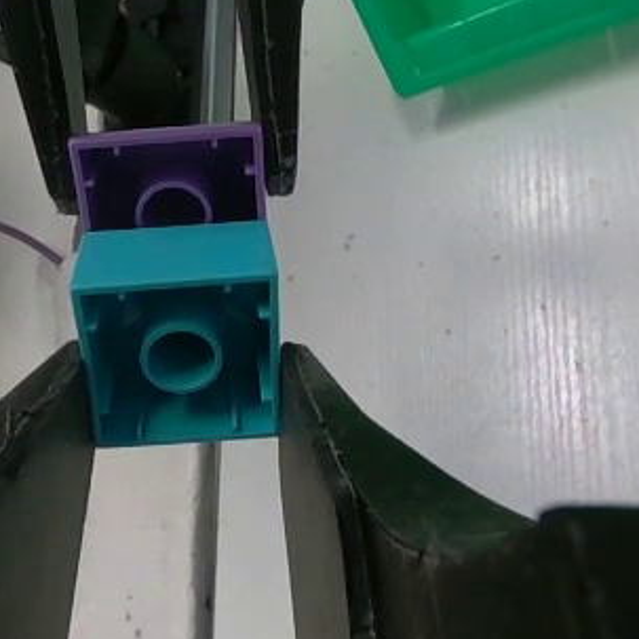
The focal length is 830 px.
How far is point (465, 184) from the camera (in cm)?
41.9
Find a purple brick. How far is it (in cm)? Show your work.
Pixel: (192, 176)
Opposite edges: (77, 183), (262, 170)
Span in the image = sqrt((262 - 77)**2 + (183 - 170)**2) = 185 px
Actual span ~ 3.1 cm
Distance from the camera = focal length * actual span / span in the image = 830 * 3.1 / 185 = 13.9 cm
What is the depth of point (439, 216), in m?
0.423
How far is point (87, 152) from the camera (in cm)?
13.6
